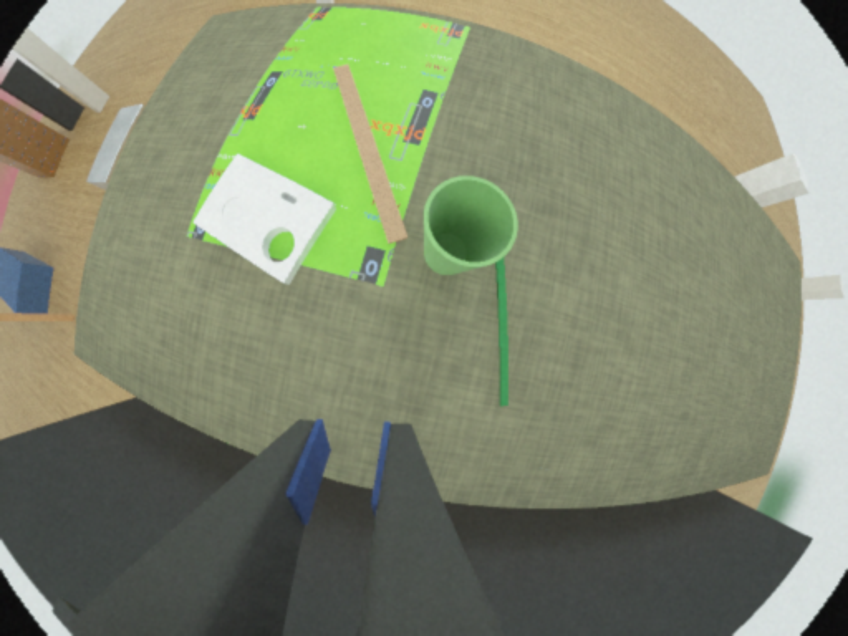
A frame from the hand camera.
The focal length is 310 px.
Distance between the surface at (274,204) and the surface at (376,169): 12 centimeters
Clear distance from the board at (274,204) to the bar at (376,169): 4 centimeters
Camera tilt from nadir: 5°
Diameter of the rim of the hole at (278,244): 4 centimeters
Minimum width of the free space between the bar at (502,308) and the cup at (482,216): 3 centimeters
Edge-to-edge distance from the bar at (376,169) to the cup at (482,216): 2 centimeters
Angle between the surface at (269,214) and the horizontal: 0°
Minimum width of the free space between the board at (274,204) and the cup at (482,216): 10 centimeters
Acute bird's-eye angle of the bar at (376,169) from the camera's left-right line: 72°
